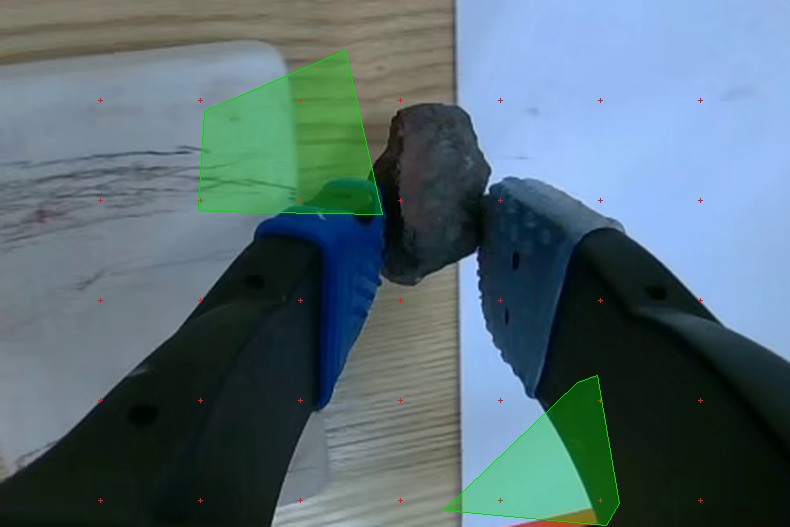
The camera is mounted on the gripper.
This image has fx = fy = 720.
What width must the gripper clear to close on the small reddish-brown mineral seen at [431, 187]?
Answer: 2.1 cm
